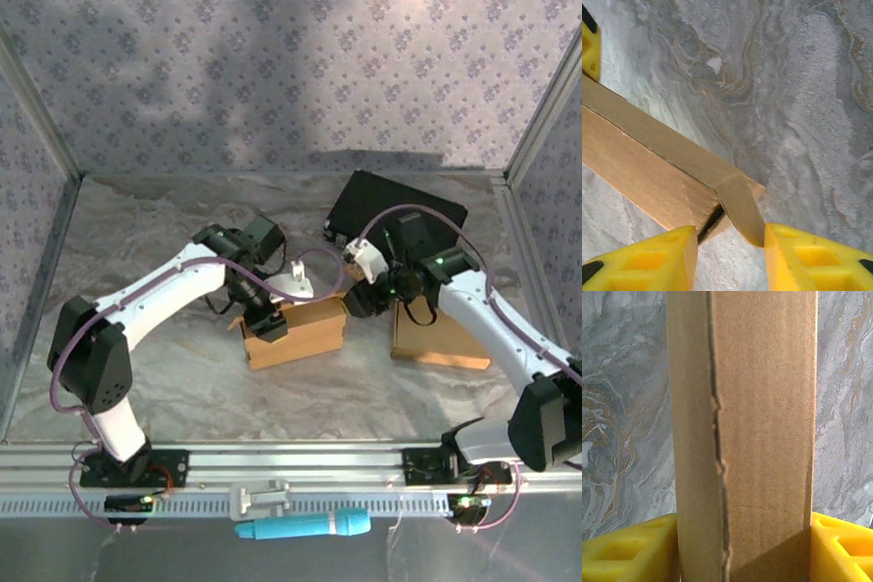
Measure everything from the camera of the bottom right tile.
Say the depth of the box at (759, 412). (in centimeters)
The camera is 6 centimeters from the box at (759, 412).
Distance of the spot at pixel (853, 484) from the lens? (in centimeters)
About 24 centimeters from the camera.
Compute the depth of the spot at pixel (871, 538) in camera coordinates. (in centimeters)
Depth: 7 centimeters.
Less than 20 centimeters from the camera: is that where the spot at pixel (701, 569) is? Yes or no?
yes
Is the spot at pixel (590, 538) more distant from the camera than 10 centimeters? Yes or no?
yes
